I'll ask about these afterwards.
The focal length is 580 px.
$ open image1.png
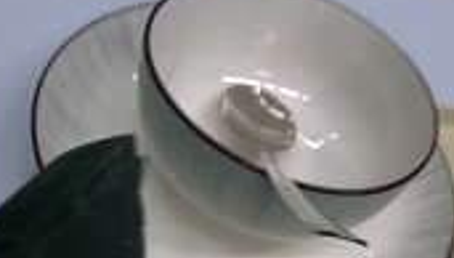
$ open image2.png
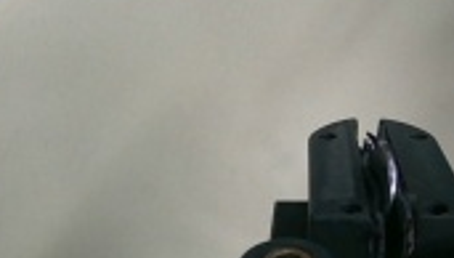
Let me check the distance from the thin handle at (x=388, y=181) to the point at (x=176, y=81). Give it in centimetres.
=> 16.5
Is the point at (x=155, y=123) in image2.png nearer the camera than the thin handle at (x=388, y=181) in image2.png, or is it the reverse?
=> thin handle at (x=388, y=181) in image2.png
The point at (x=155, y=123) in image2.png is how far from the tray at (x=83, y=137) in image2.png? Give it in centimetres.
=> 2.7
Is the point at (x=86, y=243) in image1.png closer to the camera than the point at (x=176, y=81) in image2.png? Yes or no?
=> Yes
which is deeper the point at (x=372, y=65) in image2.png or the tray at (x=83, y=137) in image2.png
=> point at (x=372, y=65) in image2.png
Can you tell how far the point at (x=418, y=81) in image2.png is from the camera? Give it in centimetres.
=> 26.6
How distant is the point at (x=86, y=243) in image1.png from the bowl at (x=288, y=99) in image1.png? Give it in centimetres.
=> 19.1
